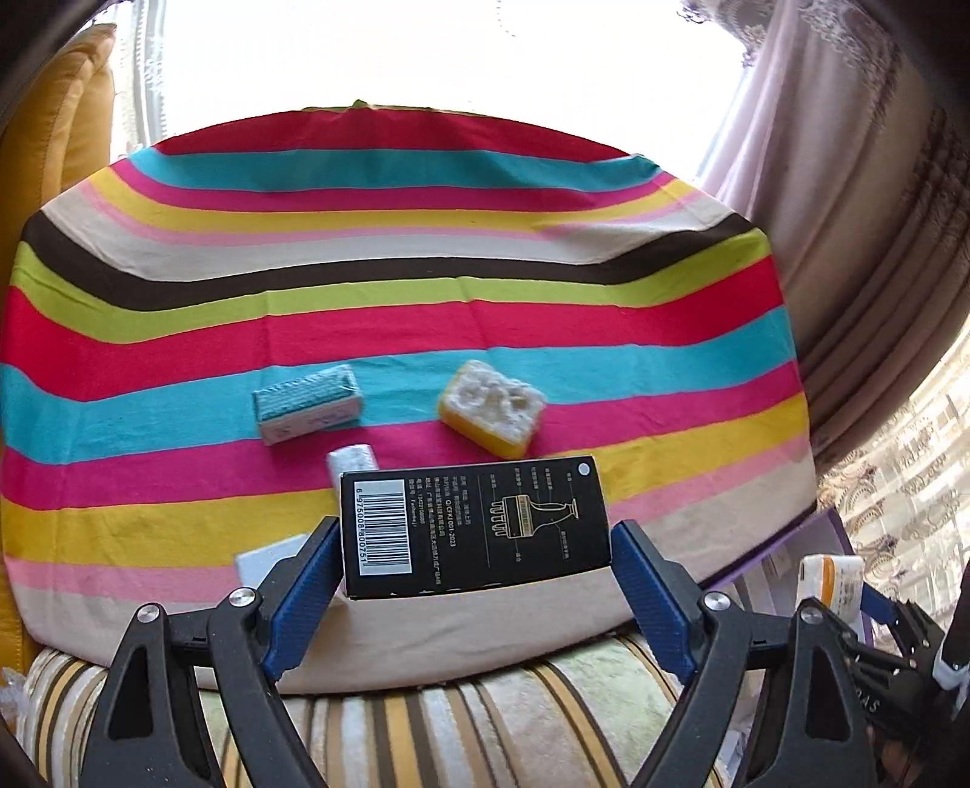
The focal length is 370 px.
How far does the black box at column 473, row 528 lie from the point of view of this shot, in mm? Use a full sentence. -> The range from the camera to the black box at column 473, row 528 is 104 mm.
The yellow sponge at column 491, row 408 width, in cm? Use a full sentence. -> The width of the yellow sponge at column 491, row 408 is 6.3 cm.
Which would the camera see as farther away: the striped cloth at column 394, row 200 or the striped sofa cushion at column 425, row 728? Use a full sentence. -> Between the striped cloth at column 394, row 200 and the striped sofa cushion at column 425, row 728, the greater distance from the camera belongs to the striped cloth.
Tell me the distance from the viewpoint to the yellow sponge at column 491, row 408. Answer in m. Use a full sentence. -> The distance from the camera to the yellow sponge at column 491, row 408 is 0.239 m.
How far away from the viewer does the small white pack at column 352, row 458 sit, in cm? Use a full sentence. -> The estimated depth of the small white pack at column 352, row 458 from the camera is 20.2 cm.
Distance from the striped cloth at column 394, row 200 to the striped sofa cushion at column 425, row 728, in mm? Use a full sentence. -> As the crow flies, the striped sofa cushion at column 425, row 728 to the striped cloth at column 394, row 200 is 549 mm.
